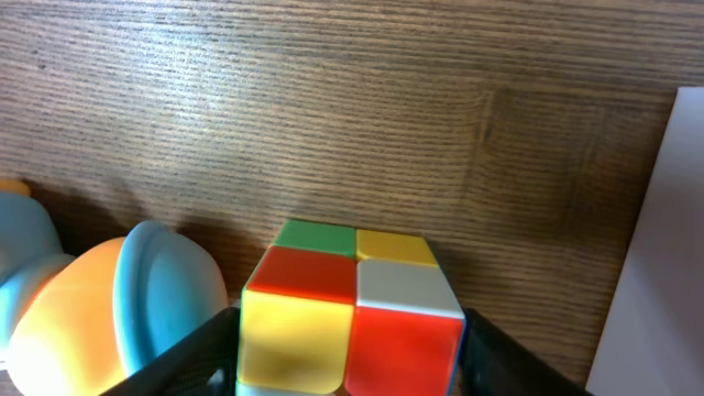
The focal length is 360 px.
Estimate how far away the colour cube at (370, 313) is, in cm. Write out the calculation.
Physical size ≈ 4.9 cm
Endpoints: (242, 305), (464, 319)
Apparent size = √((464 - 242)² + (319 - 305)²) = 222 px
Depth = focal length × physical size / apparent size = 360 × 4.9 / 222 = 7.9 cm
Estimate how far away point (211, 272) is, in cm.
11.1
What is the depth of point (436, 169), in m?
0.121
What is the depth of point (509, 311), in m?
0.133
